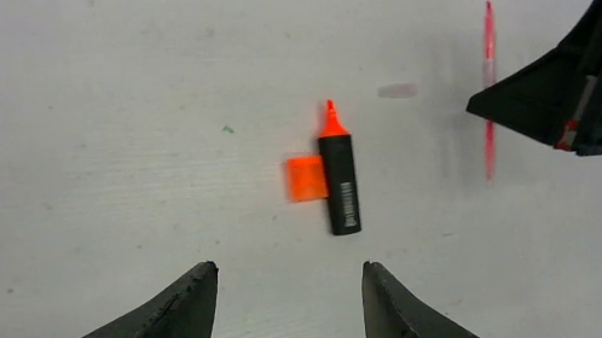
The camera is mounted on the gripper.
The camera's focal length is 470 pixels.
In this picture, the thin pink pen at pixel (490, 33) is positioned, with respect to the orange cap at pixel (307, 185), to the right.
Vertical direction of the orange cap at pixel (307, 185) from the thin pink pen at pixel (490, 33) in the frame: down
